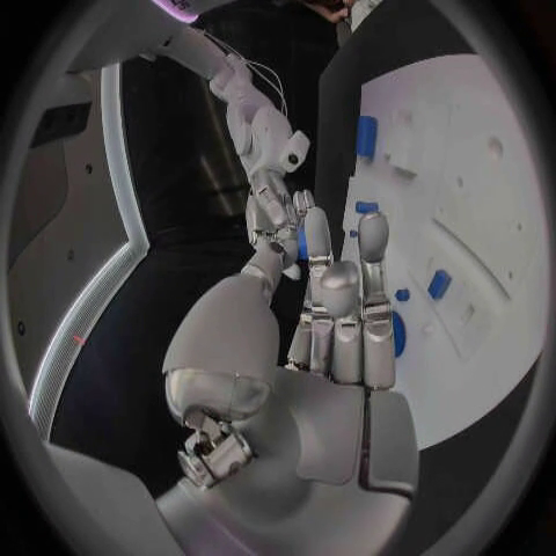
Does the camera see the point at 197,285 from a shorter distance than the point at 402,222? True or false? False.
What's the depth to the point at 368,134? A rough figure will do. About 20 centimetres.
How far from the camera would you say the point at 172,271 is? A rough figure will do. About 113 centimetres.
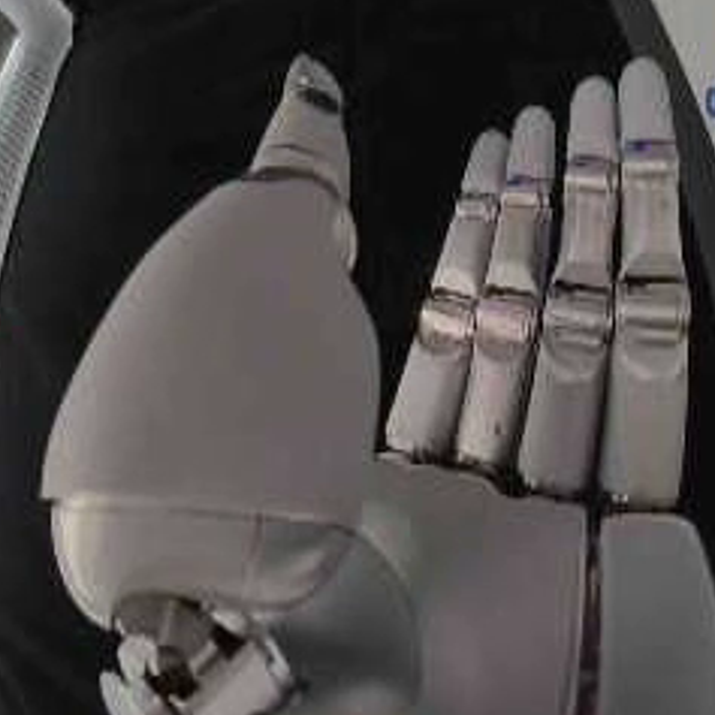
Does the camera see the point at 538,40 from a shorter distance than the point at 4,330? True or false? True.
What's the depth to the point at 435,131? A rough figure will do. About 69 centimetres.
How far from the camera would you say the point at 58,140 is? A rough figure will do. About 112 centimetres.
